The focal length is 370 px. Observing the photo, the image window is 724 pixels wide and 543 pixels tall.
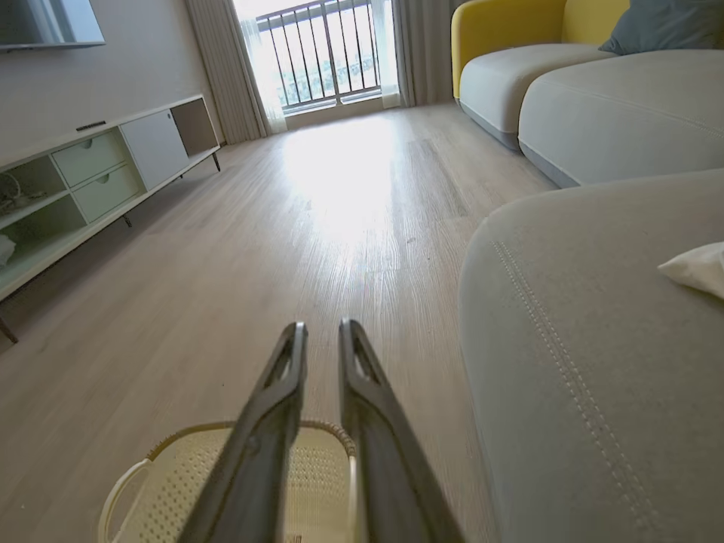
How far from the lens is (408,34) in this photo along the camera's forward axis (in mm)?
2920

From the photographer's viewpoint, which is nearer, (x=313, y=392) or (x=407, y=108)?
(x=313, y=392)

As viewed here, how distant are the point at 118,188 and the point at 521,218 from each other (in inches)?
64.96

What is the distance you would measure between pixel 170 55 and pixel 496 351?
10.149ft

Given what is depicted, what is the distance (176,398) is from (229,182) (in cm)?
168.0

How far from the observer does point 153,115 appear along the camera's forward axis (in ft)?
5.73

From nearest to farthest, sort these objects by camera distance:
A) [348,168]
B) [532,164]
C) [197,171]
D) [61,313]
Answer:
[61,313]
[532,164]
[348,168]
[197,171]

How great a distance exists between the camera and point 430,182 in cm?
156.6

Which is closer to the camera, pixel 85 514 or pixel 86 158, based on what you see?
pixel 85 514

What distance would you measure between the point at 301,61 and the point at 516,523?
11.458 ft

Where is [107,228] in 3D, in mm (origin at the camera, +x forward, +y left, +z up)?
(1851, 1361, 228)

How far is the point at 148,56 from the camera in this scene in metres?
2.29

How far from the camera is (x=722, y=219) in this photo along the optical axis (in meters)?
0.34

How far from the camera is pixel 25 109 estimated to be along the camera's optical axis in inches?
55.95

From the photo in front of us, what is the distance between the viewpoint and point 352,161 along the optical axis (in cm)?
206.0

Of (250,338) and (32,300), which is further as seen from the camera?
(32,300)

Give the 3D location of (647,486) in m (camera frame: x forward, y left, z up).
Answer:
(0.204, -0.146, -0.111)

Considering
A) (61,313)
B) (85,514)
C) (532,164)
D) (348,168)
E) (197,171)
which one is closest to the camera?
(85,514)

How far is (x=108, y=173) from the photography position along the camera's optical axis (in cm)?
145.8

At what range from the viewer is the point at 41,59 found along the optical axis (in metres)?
1.51

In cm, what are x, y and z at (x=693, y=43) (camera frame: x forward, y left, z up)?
(114.1, -96.2, 66.4)

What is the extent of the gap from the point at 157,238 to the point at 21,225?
50.0cm

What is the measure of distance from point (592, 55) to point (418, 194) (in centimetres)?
79.9
